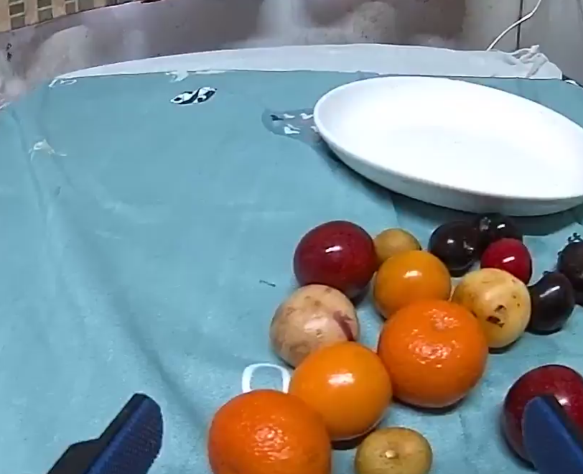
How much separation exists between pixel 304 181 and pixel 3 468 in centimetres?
26.4

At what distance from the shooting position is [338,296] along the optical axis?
0.638 feet

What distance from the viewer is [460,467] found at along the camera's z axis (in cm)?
14.3

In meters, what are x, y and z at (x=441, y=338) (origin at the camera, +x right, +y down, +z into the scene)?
(0.057, 0.039, 0.159)

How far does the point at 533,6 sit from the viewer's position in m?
1.031

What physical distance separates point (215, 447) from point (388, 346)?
7.7cm

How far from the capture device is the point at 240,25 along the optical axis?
3.551 ft

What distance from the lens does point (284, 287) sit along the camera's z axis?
0.234 metres

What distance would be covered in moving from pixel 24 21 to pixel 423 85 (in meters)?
1.090

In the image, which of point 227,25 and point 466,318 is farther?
point 227,25

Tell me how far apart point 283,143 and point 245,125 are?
0.196ft

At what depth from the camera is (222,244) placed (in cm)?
26.5

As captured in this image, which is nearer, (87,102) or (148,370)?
(148,370)

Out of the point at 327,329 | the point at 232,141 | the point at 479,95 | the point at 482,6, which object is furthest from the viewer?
the point at 482,6

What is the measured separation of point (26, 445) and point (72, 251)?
131 mm

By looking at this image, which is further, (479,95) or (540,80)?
(540,80)

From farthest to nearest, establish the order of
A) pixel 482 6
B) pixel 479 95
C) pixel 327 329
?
pixel 482 6, pixel 479 95, pixel 327 329

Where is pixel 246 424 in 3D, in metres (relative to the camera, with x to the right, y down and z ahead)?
(-0.015, 0.057, 0.127)

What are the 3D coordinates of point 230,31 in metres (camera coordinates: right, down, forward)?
(-0.173, -0.551, 1.090)

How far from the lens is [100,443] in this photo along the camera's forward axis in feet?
0.267

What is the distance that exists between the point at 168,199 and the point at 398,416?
219 mm

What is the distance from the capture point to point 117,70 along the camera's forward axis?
652 mm

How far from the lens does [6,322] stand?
213 millimetres
